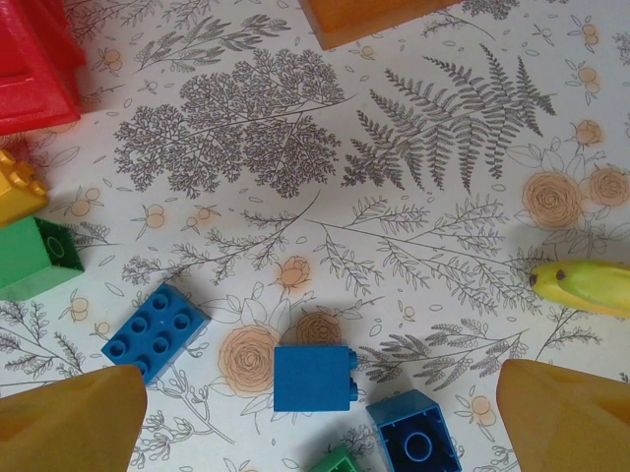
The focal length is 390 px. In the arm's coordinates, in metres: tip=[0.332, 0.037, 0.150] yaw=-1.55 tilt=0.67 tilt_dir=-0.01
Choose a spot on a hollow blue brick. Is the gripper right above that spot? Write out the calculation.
Hollow blue brick: at (413, 438)
Where the gripper would land: (317, 353)
Error right in the picture ≈ 0.047 m
Error up in the picture ≈ -0.042 m
Picture right, in the arm's axes = (cos(yaw), sin(yaw)) = (cos(-1.55), sin(-1.55)) = (0.021, -1.000)
Picture up, in the arm's axes = (-sin(yaw), cos(yaw)) = (1.000, 0.021)
Move = error right × picture right + error up × picture up = 0.047 × (0.021, -1.000) + (-0.042) × (1.000, 0.021) = (-0.041, -0.048) m
Goal = tip + move = (0.332, 0.037) + (-0.041, -0.048) = (0.291, -0.011) m
Length of the move = √((-0.041)² + (-0.048)²) = 0.063 m
Lined up (within 0.02 m)? 0.063 ≥ 0.02, so no
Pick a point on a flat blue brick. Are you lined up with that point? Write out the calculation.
Flat blue brick: at (155, 331)
Where the gripper would land: (317, 353)
Error right in the picture ≈ -0.088 m
Error up in the picture ≈ 0.013 m
Picture right, in the arm's axes = (cos(yaw), sin(yaw)) = (cos(-1.55), sin(-1.55)) = (0.021, -1.000)
Picture up, in the arm's axes = (-sin(yaw), cos(yaw)) = (1.000, 0.021)
Move = error right × picture right + error up × picture up = -0.088 × (0.021, -1.000) + 0.013 × (1.000, 0.021) = (0.011, 0.088) m
Goal = tip + move = (0.332, 0.037) + (0.011, 0.088) = (0.343, 0.125) m
Length of the move = √(0.011² + 0.088²) = 0.089 m
Lined up (within 0.02 m)? 0.089 ≥ 0.02, so no
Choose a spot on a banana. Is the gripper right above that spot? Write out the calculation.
Banana: at (581, 285)
Where the gripper would land: (317, 353)
Error right in the picture ≈ 0.135 m
Error up in the picture ≈ 0.030 m
Picture right, in the arm's axes = (cos(yaw), sin(yaw)) = (cos(-1.55), sin(-1.55)) = (0.021, -1.000)
Picture up, in the arm's axes = (-sin(yaw), cos(yaw)) = (1.000, 0.021)
Move = error right × picture right + error up × picture up = 0.135 × (0.021, -1.000) + 0.030 × (1.000, 0.021) = (0.033, -0.134) m
Goal = tip + move = (0.332, 0.037) + (0.033, -0.134) = (0.365, -0.097) m
Length of the move = √(0.033² + (-0.134)²) = 0.138 m
Lined up (within 0.02 m)? 0.138 ≥ 0.02, so no
